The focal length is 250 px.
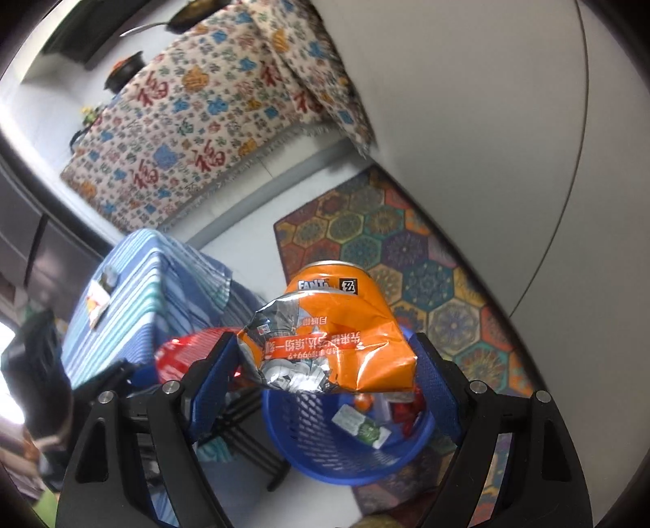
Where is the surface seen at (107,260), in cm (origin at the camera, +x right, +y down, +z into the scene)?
(-56.0, -2.0, 47.1)

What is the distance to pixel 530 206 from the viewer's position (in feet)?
0.66

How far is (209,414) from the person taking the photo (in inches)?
2.74

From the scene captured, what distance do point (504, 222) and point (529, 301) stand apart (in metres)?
0.13

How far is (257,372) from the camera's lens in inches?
3.88

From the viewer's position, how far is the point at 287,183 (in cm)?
102.8

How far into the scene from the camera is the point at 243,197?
1002mm

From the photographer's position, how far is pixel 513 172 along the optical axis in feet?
0.66

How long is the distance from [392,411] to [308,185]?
89.9 centimetres

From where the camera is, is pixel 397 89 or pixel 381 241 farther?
pixel 381 241

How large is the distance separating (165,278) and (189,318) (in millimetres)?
71

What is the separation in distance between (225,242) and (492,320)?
1048 mm

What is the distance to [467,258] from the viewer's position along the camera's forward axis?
469mm

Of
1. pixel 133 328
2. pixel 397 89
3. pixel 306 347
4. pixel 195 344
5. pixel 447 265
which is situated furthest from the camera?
pixel 447 265

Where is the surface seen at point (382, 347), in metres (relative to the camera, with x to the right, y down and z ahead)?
(0.025, 0.032, 0.098)

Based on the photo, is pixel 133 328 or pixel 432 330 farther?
pixel 432 330

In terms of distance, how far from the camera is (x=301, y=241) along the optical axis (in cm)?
85.4

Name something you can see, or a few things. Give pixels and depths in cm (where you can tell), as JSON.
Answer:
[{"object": "counter", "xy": [134, 276], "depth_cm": 30.9}, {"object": "white-and-red wrapper", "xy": [98, 303]}, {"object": "crushed orange Fanta can", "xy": [337, 333], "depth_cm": 10.3}, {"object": "basket", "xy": [309, 447], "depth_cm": 32.8}]
